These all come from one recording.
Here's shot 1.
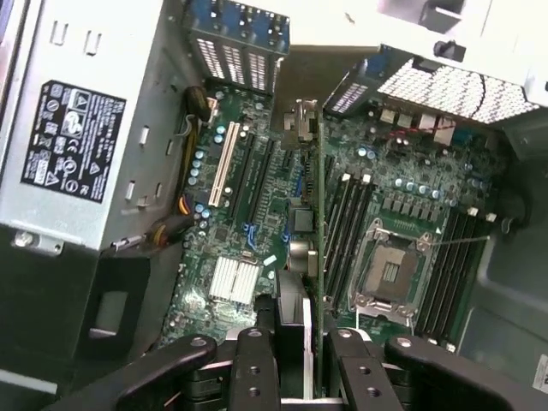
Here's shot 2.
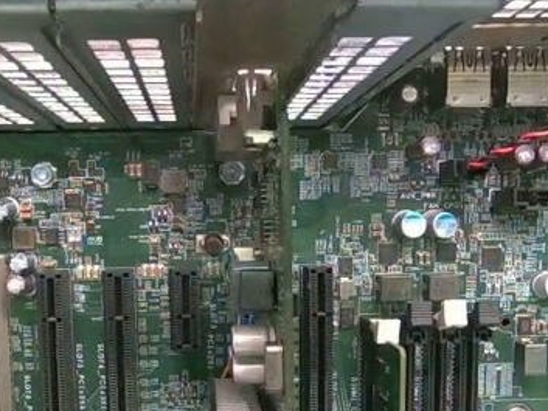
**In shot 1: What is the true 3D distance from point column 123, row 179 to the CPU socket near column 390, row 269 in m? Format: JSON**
{"estimate_m": 0.272}

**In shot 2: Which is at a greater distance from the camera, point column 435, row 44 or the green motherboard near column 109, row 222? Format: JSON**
{"estimate": "green motherboard near column 109, row 222"}

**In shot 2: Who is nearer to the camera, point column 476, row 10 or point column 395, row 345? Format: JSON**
{"estimate": "point column 476, row 10"}

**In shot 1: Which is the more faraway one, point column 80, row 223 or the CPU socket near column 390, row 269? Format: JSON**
{"estimate": "CPU socket near column 390, row 269"}

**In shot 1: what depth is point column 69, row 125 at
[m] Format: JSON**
{"estimate_m": 0.199}

